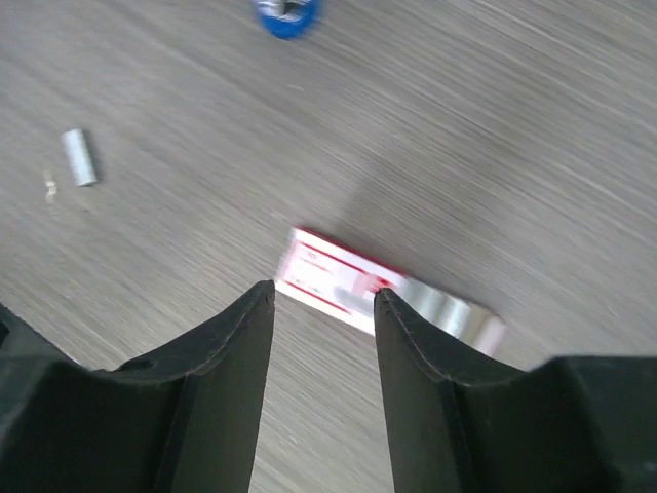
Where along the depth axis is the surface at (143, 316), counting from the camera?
Approximately 27.0 cm.
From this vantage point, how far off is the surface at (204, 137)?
Approximately 24.8 cm.
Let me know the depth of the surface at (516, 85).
Approximately 20.8 cm.
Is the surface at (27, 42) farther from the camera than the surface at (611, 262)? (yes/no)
Yes.
